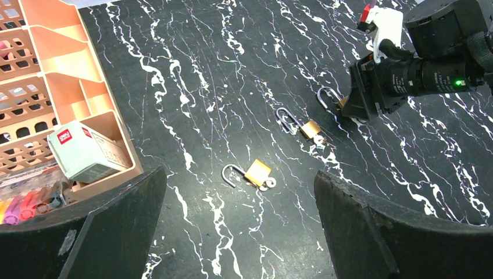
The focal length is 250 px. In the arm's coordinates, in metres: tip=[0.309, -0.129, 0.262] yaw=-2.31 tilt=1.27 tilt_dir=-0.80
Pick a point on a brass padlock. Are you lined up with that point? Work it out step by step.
Brass padlock: at (257, 174)
Spot straight below the gripper: (207, 216)
Offset right in the image ≈ 0.074 m
Offset up in the image ≈ 0.064 m
Image right, in the arm's axes = (cos(yaw), sin(yaw)) = (cos(-2.31), sin(-2.31)) = (-0.674, -0.739)
Image up, in the arm's axes = (-sin(yaw), cos(yaw)) = (0.739, -0.674)
Move = offset right × image right + offset up × image up = 0.074 × (-0.674, -0.739) + 0.064 × (0.739, -0.674) = (-0.003, -0.098) m
Goal = tip + move = (0.309, -0.129) + (-0.003, -0.098) = (0.306, -0.227) m
Length of the move = √((-0.003)² + (-0.098)²) = 0.098 m
Lined up (within 0.02 m)? 0.098 ≥ 0.02, so no
